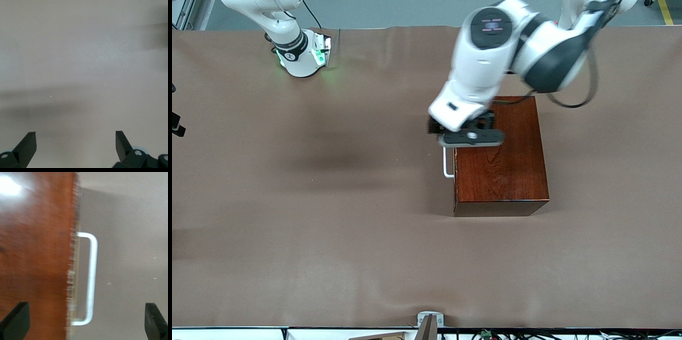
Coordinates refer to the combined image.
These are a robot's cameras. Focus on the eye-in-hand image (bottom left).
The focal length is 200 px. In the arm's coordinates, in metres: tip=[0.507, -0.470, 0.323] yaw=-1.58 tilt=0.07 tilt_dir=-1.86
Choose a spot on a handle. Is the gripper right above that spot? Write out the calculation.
Handle: pixel (91, 277)
Where the gripper would land: (86, 250)
Offset right in the picture ≈ 0.011 m
Offset up in the picture ≈ -0.073 m
Picture right, in the arm's axes = (cos(yaw), sin(yaw)) = (cos(-1.58), sin(-1.58)) = (-0.009, -1.000)
Picture up, in the arm's axes = (-sin(yaw), cos(yaw)) = (1.000, -0.009)
Move = offset right × picture right + offset up × picture up = 0.011 × (-0.009, -1.000) + (-0.073) × (1.000, -0.009) = (-0.073, -0.010) m
Goal = tip + move = (0.507, -0.470) + (-0.073, -0.010) = (0.434, -0.480) m
Length of the move = √((-0.073)² + (-0.010)²) = 0.074 m
Lined up (within 0.02 m)? 0.074 ≥ 0.02, so no
